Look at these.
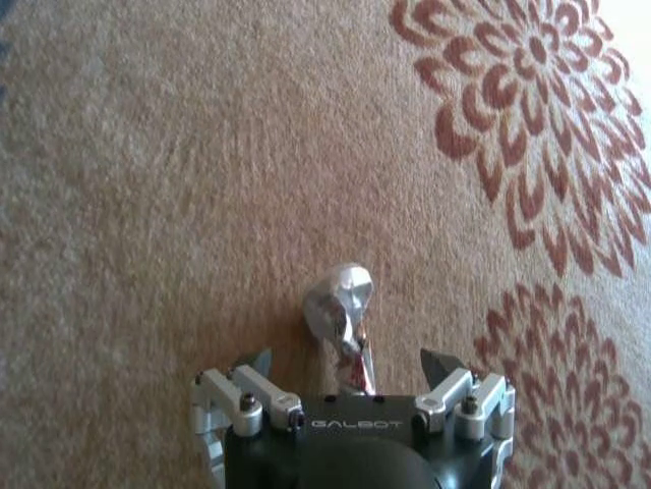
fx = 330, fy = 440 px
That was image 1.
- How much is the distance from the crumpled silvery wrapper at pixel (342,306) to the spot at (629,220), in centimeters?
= 53
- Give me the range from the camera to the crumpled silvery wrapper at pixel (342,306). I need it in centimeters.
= 22
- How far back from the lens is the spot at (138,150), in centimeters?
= 25
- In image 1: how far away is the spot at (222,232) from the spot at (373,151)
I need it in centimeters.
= 16
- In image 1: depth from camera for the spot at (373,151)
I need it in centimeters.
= 34
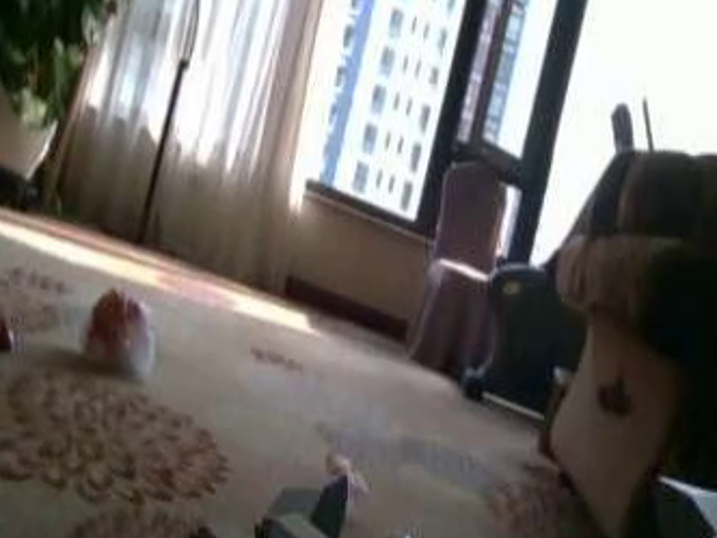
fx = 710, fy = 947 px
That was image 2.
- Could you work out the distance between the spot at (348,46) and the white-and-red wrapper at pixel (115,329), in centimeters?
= 273
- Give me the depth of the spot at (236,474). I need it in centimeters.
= 153
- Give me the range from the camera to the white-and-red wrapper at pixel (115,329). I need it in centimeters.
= 188
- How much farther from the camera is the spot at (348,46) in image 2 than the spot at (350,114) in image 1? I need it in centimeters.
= 397
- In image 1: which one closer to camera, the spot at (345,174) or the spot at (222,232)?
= spot at (222,232)
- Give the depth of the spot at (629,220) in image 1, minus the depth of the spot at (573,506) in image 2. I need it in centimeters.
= -163
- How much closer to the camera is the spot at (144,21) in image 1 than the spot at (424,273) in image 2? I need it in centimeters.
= 388
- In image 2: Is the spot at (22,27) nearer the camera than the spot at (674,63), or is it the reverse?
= spot at (22,27)
